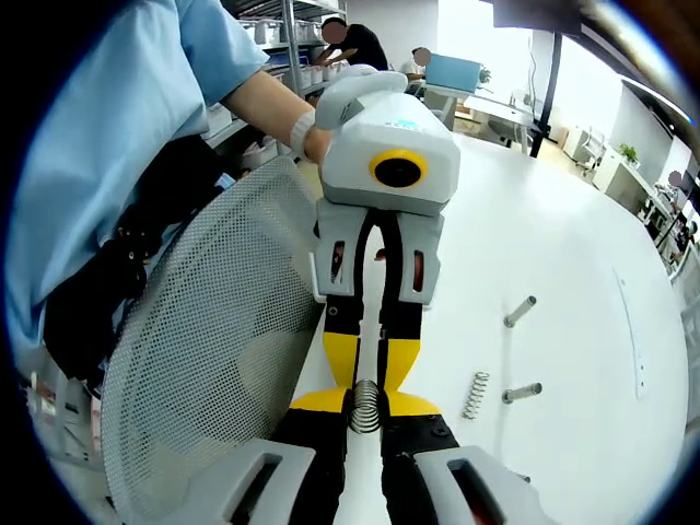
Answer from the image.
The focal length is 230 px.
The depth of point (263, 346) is 25.5 cm.
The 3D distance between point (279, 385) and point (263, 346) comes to 5.4 cm.
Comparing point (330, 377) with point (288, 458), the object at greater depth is point (330, 377).
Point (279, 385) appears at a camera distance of 25.4 cm.
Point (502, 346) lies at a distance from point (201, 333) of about 33.5 cm.
